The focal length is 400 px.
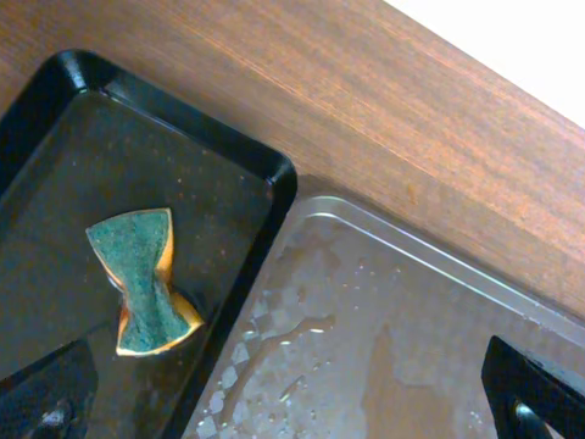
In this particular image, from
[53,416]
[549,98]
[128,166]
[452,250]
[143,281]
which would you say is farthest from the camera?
[549,98]

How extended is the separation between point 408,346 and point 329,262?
0.095m

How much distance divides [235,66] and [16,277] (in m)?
0.231

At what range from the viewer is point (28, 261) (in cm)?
26.4

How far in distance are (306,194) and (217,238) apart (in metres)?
0.081

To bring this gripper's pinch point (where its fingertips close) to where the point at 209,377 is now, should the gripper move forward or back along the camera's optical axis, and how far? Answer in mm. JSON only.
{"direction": "forward", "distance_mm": 173}

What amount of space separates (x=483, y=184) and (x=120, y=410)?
1.177 feet

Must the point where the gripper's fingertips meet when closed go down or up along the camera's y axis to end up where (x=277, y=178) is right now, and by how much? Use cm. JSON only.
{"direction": "up", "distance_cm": 6.6}

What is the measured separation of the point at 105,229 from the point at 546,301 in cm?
37.9

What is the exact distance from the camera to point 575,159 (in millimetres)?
420

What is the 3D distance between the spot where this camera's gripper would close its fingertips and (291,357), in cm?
21.1

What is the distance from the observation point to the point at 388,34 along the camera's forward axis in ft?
1.287

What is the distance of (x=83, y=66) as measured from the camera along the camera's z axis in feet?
0.913

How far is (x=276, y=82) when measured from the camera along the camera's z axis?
1.139 ft

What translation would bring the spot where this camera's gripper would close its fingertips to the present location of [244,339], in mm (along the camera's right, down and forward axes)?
(-34, 53, 192)

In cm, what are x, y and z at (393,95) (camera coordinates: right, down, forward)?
(9.6, -11.8, 37.7)

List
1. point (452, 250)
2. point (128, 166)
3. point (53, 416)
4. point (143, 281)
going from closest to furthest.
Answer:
1. point (53, 416)
2. point (143, 281)
3. point (128, 166)
4. point (452, 250)

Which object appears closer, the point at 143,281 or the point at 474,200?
the point at 143,281

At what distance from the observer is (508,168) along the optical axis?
0.393 metres

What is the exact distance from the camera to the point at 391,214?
34.6 cm

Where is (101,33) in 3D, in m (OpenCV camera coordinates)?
(-0.154, -0.150, 0.317)

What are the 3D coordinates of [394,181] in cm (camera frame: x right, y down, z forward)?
(9.1, -3.4, 35.4)

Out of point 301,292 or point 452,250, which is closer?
point 301,292

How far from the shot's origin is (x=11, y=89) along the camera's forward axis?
0.949 ft

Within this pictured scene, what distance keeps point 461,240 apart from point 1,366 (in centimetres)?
36.2

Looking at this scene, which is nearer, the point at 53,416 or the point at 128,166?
the point at 53,416

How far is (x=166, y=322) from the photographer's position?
0.258 m
